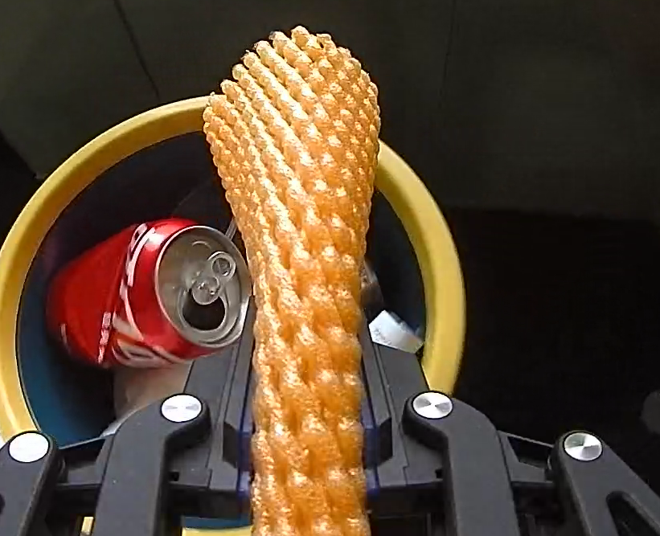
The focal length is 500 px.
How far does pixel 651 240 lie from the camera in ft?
2.848

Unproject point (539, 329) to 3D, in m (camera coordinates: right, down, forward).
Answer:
(0.370, 0.118, 0.819)

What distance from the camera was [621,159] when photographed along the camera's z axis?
698mm

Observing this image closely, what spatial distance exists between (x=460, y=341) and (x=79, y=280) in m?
0.188

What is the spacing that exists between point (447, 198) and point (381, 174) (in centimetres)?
66.2

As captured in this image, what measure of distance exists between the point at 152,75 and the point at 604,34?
0.605 meters

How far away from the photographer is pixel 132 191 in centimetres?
27.4

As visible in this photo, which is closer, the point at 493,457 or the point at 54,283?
the point at 493,457

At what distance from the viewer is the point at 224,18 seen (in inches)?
20.56

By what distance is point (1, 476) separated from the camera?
0.059 m

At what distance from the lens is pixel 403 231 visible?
23.6cm

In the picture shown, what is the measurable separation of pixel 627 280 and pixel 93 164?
0.930 m

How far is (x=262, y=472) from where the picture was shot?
0.075 meters

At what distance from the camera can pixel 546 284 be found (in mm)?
851

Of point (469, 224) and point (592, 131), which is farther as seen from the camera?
point (469, 224)

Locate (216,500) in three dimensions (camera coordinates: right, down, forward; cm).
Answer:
(-1.7, 3.7, 7.0)

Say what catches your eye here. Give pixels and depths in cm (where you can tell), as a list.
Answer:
- orange foam net sleeve (308, 308)
- red soda can (149, 300): 19.5 cm

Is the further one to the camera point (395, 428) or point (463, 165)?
point (463, 165)
